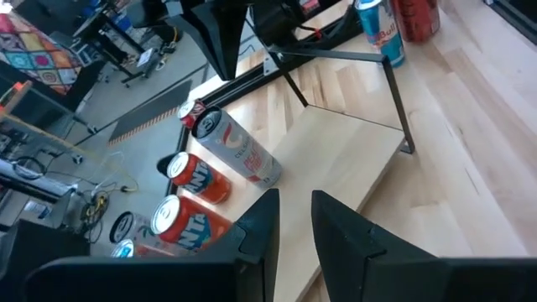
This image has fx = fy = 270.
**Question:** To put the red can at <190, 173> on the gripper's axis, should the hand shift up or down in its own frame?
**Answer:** down

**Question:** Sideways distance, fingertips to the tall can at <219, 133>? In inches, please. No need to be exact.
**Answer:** left 3

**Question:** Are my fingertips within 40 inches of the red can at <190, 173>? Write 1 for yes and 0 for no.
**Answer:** 1

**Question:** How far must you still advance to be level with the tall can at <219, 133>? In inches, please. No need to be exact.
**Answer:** 10

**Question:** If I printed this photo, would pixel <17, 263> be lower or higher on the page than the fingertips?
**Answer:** lower

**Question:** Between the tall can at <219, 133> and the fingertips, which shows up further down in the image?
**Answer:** the fingertips

